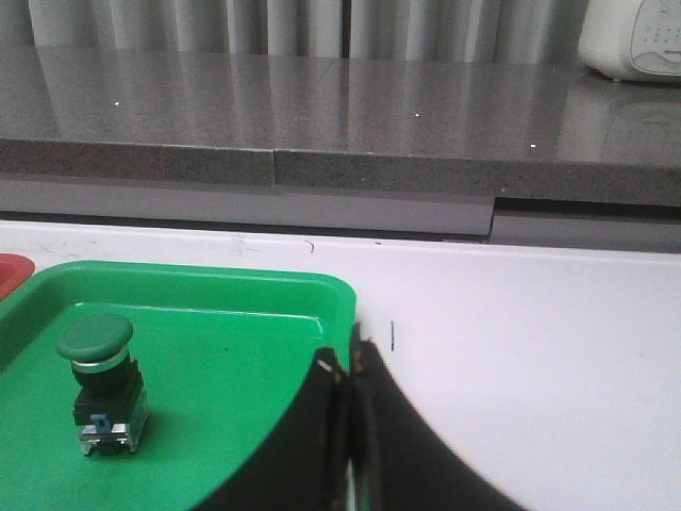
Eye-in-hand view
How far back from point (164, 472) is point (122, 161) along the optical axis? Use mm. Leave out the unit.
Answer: 233
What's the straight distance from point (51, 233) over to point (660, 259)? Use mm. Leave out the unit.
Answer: 623
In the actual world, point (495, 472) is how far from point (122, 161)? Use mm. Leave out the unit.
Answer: 435
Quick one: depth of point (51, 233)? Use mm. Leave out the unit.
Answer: 550
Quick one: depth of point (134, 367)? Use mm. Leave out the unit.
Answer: 302
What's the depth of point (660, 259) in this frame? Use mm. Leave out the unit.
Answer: 530
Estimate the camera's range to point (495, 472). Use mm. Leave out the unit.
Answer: 303
